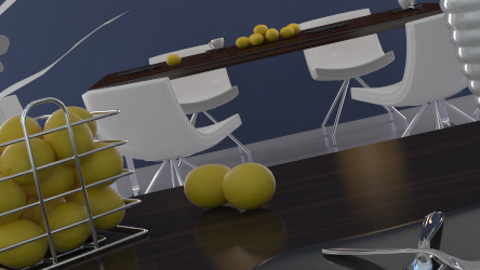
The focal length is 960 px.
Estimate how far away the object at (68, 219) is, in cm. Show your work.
Endpoints: (64, 202), (74, 248)
Actual size ≈ 5.1 cm
Apparent size = sqrt((74 - 64)^2 + (248 - 202)^2) = 47 px
Depth = focal length * actual size / apparent size = 960 * 5.1 / 47 = 104.2 cm
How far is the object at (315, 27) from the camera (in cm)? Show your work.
Endpoints: (301, 24), (341, 24)
Actual size ≈ 23.1 cm
Apparent size = 341 - 301 = 40 px
Depth = focal length * actual size / apparent size = 960 * 23.1 / 40 = 554.4 cm
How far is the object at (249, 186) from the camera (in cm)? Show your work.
Endpoints: (222, 186), (275, 186)
Actual size ≈ 5.9 cm
Apparent size = 275 - 222 = 53 px
Depth = focal length * actual size / apparent size = 960 * 5.9 / 53 = 106.9 cm
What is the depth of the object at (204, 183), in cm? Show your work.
Endpoints: (187, 197), (229, 168)
Actual size ≈ 6.0 cm
Apparent size = sqrt((229 - 187)^2 + (197 - 168)^2) = 51 px
Depth = focal length * actual size / apparent size = 960 * 6.0 / 51 = 112.9 cm
